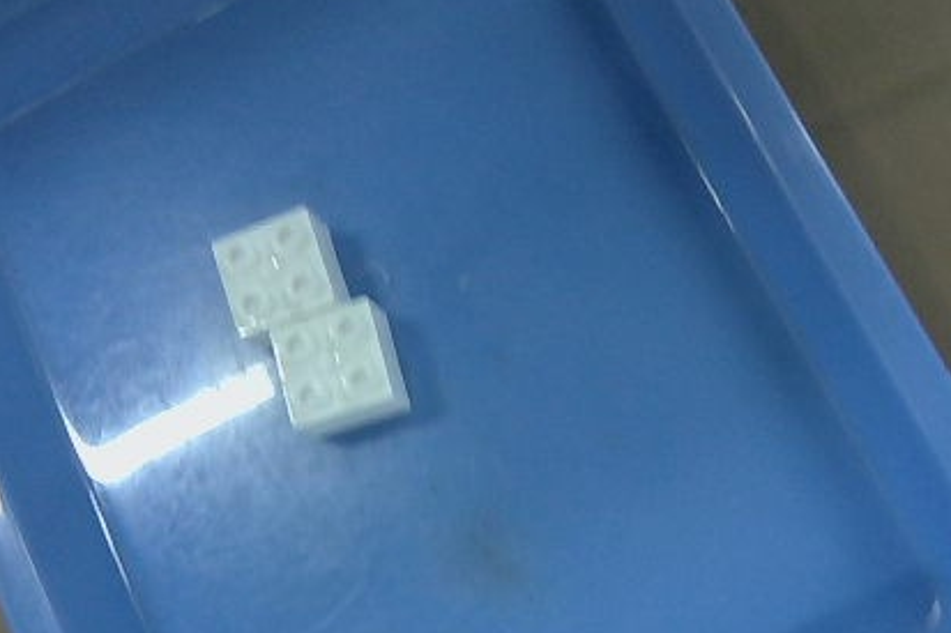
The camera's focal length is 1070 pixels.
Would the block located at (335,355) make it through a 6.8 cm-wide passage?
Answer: Yep
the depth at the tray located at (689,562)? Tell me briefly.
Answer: About 31 cm from the camera.
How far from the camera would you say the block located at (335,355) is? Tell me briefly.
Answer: 32 cm from the camera.
